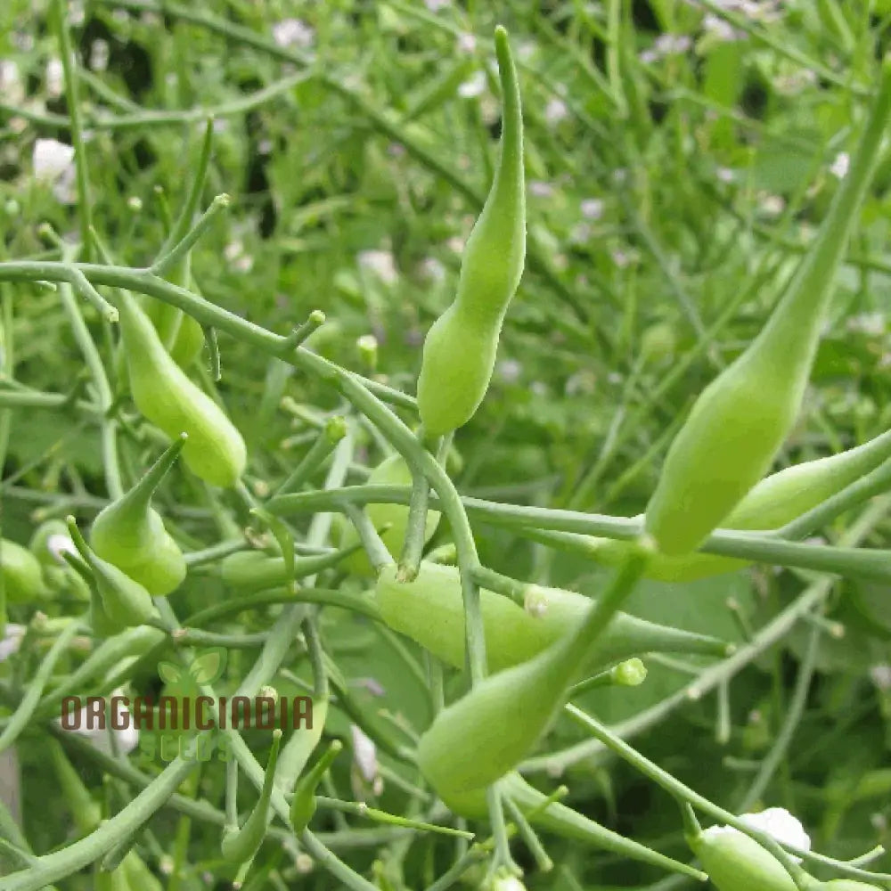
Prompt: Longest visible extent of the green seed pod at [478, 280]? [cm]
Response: 4.2

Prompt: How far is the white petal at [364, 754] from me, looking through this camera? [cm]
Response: 24.1

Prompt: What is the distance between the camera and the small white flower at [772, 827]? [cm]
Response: 18.8

